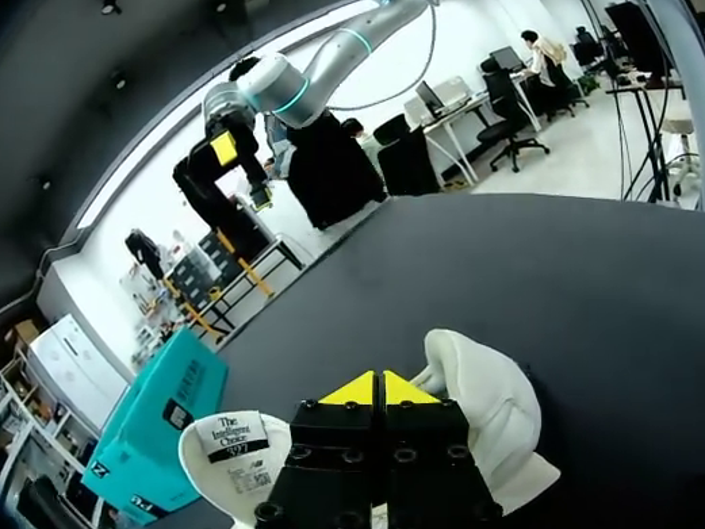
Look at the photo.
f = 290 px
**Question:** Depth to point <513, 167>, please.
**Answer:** ~2.342 m.

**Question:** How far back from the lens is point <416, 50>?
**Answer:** ~2.891 m.

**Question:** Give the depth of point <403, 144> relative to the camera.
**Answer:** ~1.868 m.

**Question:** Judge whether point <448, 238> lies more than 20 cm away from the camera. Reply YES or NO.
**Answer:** YES.

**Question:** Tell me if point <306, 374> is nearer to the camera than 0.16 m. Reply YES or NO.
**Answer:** NO.

